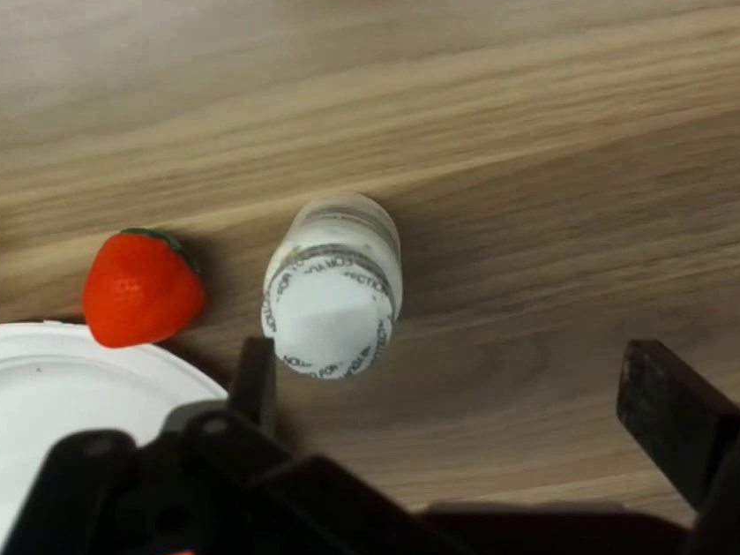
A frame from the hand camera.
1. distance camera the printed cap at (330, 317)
19.1 centimeters
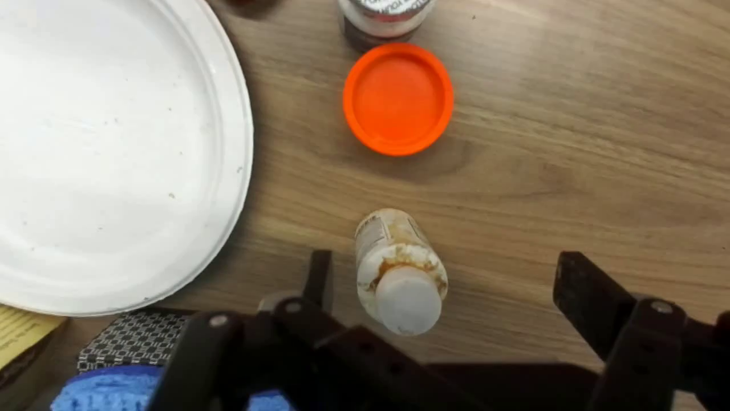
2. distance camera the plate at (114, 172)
24.8 centimeters
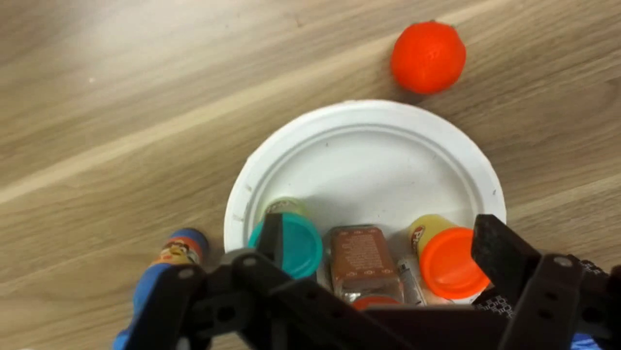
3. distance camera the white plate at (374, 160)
27.5 centimeters
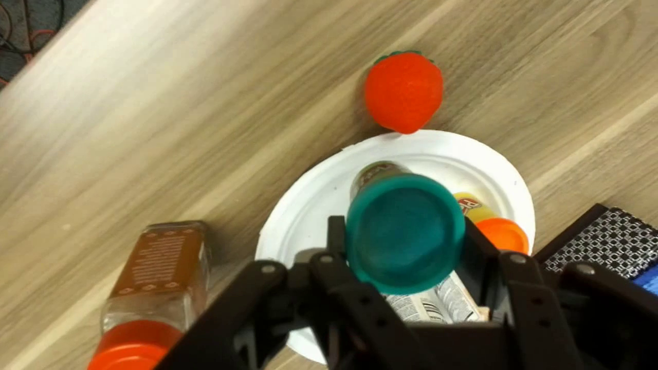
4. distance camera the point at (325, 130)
25.0 centimeters
